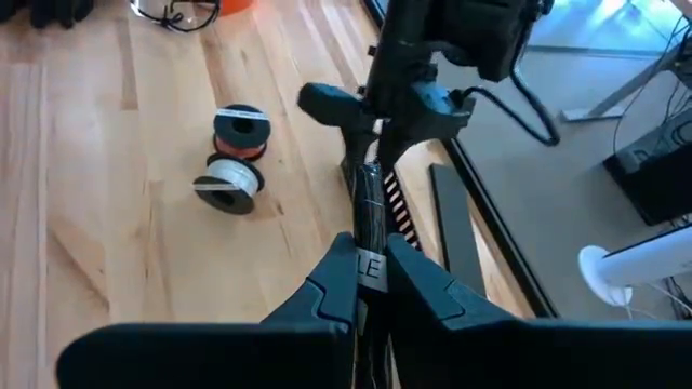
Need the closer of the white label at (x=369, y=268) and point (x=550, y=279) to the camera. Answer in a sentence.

In the comparison between the white label at (x=369, y=268) and point (x=550, y=279), the closer to the camera is the white label at (x=369, y=268).

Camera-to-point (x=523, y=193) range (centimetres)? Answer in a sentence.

Judging by eye, point (x=523, y=193) is 208 cm from the camera.

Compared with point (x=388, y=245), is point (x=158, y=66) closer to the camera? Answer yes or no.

No

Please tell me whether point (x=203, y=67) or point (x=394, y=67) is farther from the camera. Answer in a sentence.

Between point (x=394, y=67) and point (x=203, y=67), the one that lies farther from the camera is point (x=203, y=67).

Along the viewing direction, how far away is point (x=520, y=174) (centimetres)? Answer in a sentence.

The depth of point (x=520, y=174) is 215 cm.

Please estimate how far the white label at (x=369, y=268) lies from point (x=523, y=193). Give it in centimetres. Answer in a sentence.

The white label at (x=369, y=268) and point (x=523, y=193) sit about 225 cm from each other.

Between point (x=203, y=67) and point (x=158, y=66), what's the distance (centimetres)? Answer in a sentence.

Taking depth into account, point (x=203, y=67) and point (x=158, y=66) are 6 cm apart.

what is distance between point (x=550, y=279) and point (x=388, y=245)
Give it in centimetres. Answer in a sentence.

From point (x=550, y=279) to point (x=388, y=245) it is 208 cm.

